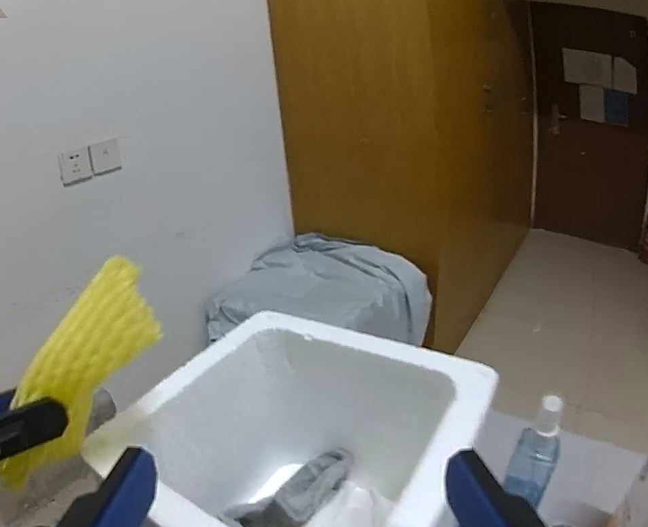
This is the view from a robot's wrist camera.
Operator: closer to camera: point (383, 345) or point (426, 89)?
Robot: Looking at point (383, 345) and point (426, 89), what sits nearer the lens is point (383, 345).
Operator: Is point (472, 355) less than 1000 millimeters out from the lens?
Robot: Nope.
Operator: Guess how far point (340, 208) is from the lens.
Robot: From the lens, point (340, 208) is about 1499 millimeters away.
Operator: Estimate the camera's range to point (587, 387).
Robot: Point (587, 387) lies at roughly 1462 millimeters from the camera.
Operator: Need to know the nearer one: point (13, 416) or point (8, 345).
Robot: Between point (8, 345) and point (13, 416), the nearer to the camera turns out to be point (13, 416).
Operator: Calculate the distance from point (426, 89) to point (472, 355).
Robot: Measured point to point, point (426, 89) and point (472, 355) are 1168 millimeters apart.
